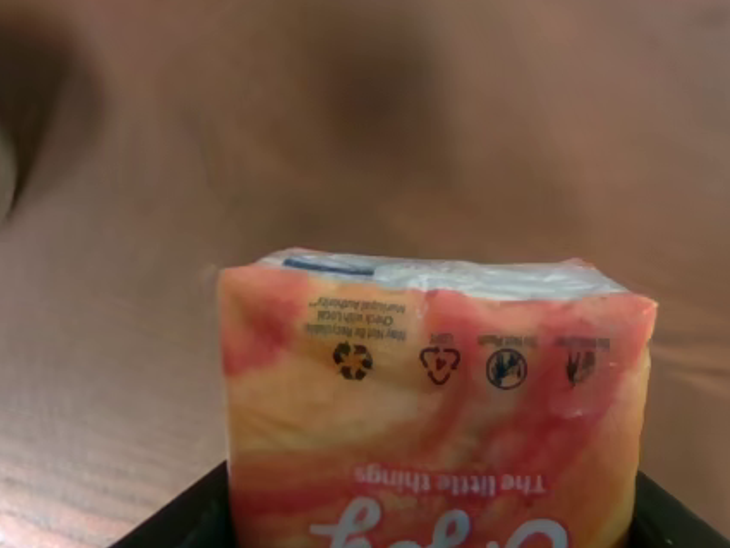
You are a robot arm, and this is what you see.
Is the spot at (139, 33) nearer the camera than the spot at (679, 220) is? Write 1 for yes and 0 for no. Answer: 1
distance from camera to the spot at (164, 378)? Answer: about 10.0 in
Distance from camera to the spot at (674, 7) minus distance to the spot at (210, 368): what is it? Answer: about 5.1 in
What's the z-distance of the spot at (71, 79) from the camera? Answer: about 9.7 in
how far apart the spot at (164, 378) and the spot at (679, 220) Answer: about 13.8 in
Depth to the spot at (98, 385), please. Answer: about 9.6 in
